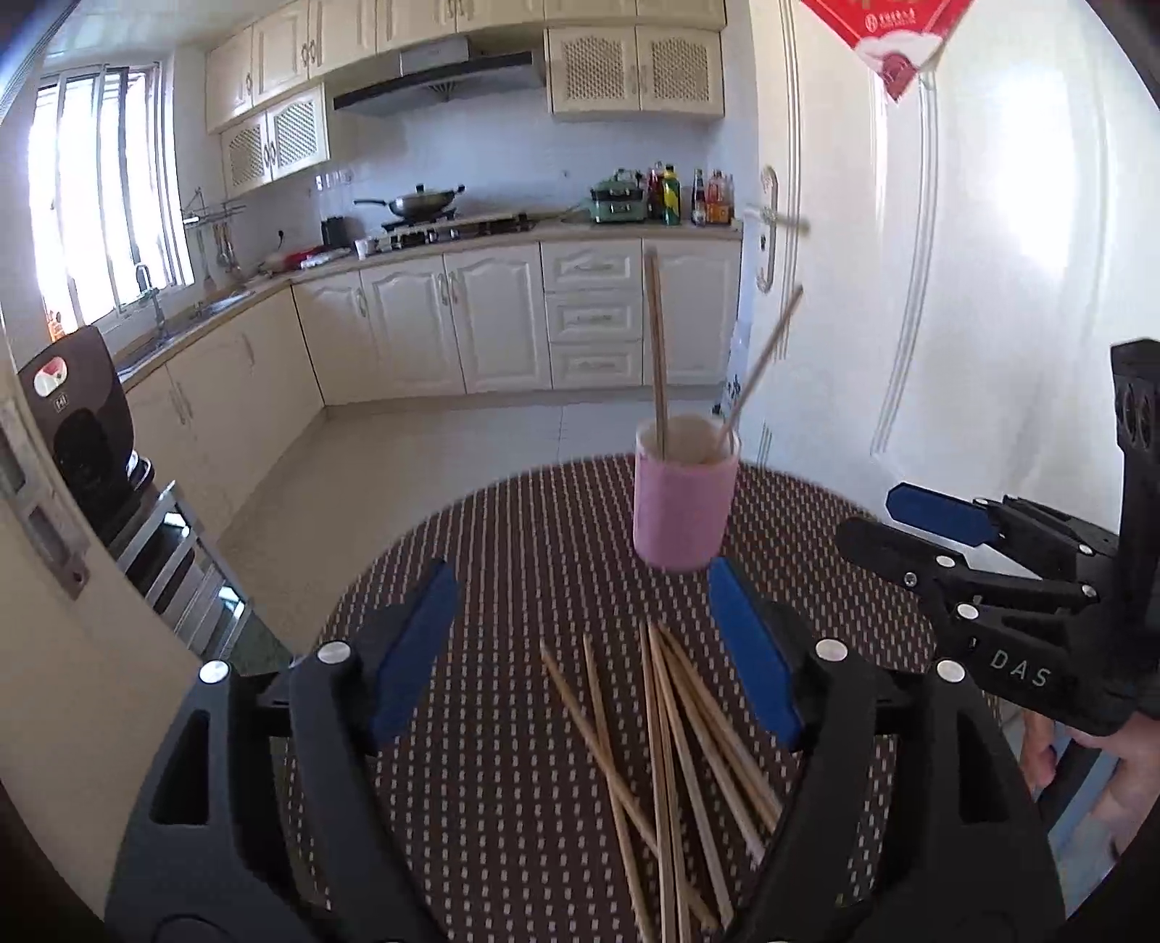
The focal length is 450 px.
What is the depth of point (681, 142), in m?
1.68
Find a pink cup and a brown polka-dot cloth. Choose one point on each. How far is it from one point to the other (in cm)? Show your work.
Pink cup: pixel (682, 502), depth: about 30.9 cm
Brown polka-dot cloth: pixel (493, 793), depth: about 20.4 cm
Difference across the image: about 20.7 cm
Depth difference = 30.9 - 20.4 = 10.5 cm
Total distance = sqrt(difference across the image^2 + depth difference^2) = sqrt(20.7^2 + 10.5^2) = 23.2 cm
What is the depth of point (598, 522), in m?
0.40
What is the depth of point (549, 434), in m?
1.74
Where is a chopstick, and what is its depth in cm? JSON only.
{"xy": [589, 656], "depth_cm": 28.6}
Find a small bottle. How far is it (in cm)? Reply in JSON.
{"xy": [698, 181], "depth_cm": 154.6}
